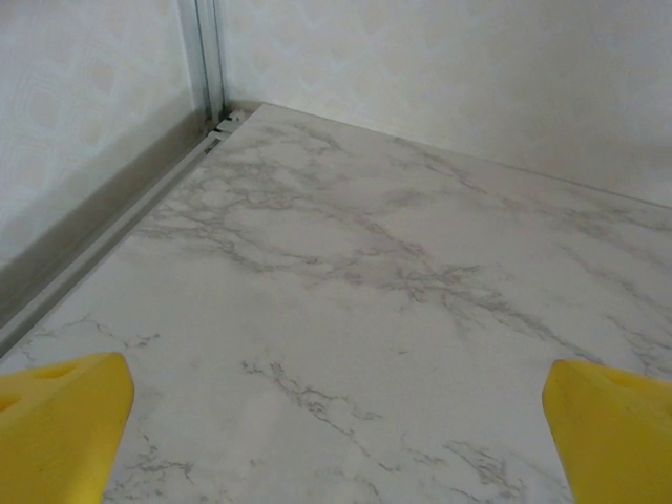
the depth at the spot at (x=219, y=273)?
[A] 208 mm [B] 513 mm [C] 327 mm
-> [C] 327 mm
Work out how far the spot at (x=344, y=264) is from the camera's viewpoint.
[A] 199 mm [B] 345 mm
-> [B] 345 mm
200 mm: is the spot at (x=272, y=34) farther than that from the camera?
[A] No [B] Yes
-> [B] Yes
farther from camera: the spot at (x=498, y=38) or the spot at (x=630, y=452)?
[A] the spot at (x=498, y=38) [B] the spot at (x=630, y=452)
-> [A] the spot at (x=498, y=38)
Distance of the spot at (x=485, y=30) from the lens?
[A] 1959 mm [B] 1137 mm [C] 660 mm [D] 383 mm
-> [D] 383 mm
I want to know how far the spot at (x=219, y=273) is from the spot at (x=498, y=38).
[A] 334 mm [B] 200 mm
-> [A] 334 mm
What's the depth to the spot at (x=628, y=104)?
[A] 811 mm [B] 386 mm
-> [B] 386 mm
